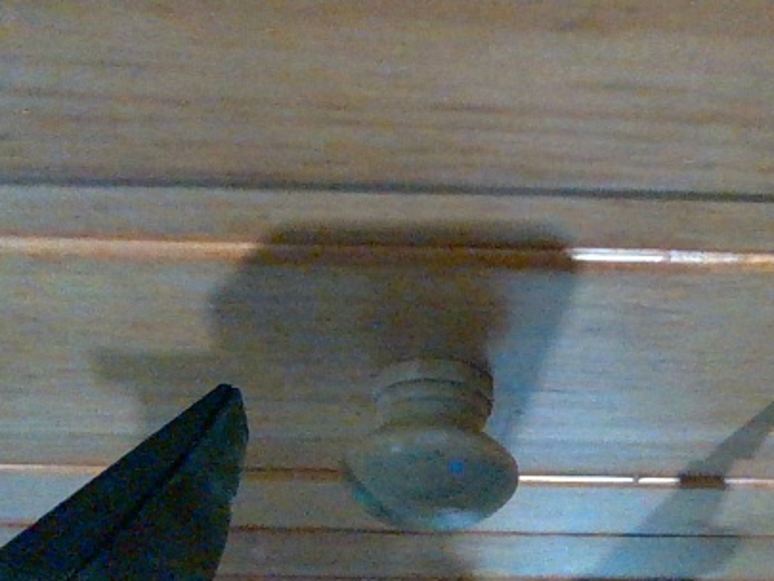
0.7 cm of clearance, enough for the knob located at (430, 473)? No
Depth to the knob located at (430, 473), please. 10 cm
